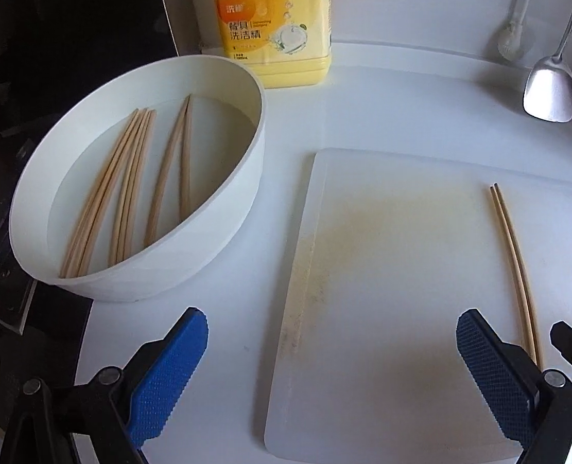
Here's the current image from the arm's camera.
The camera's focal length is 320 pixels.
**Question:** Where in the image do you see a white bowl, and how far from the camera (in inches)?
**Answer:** (241, 188), 8.8 inches

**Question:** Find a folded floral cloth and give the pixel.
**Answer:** folded floral cloth not visible

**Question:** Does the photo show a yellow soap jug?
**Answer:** yes

